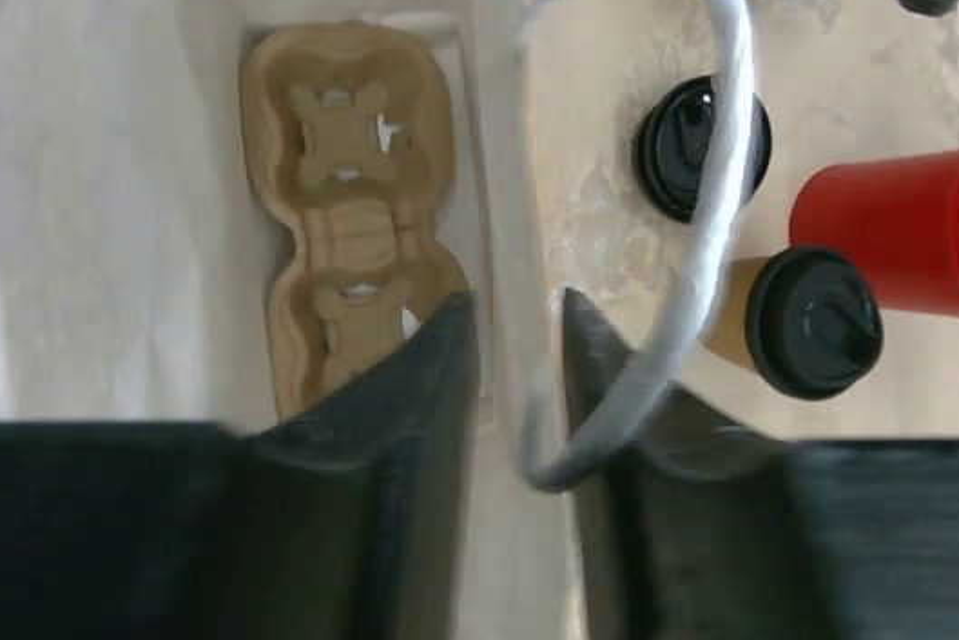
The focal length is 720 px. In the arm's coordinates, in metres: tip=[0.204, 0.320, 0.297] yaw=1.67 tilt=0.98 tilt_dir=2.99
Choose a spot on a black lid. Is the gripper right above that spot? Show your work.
Black lid: at (811, 309)
Spot straight below the gripper: (356, 275)
Gap right in the image ≈ 0.234 m
Gap up in the image ≈ -0.018 m
Image right, in the arm's axes = (cos(yaw), sin(yaw)) = (cos(1.67), sin(1.67)) = (-0.099, 0.995)
Image up, in the arm's axes = (-sin(yaw), cos(yaw)) = (-0.995, -0.099)
Move = gap right × image right + gap up × image up = 0.234 × (-0.099, 0.995) + (-0.018) × (-0.995, -0.099) = (-0.005, 0.235) m
Target = tip + move = (0.204, 0.320) + (-0.005, 0.235) = (0.199, 0.555) m
Distance to move = √((-0.005)² + 0.235²) = 0.235 m
Lined up (within 0.02 m)? 0.235 ≥ 0.02, so no
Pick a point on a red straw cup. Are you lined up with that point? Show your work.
Red straw cup: at (903, 218)
Spot straight below the gripper: (356, 275)
Gap right in the image ≈ 0.306 m
Gap up in the image ≈ 0.033 m
Image right, in the arm's axes = (cos(yaw), sin(yaw)) = (cos(1.67), sin(1.67)) = (-0.099, 0.995)
Image up, in the arm's axes = (-sin(yaw), cos(yaw)) = (-0.995, -0.099)
Move = gap right × image right + gap up × image up = 0.306 × (-0.099, 0.995) + 0.033 × (-0.995, -0.099) = (-0.063, 0.301) m
Target = tip + move = (0.204, 0.320) + (-0.063, 0.301) = (0.141, 0.621) m
Distance to move = √((-0.063)² + 0.301²) = 0.308 m
Lined up (within 0.02 m)? 0.308 ≥ 0.02, so no
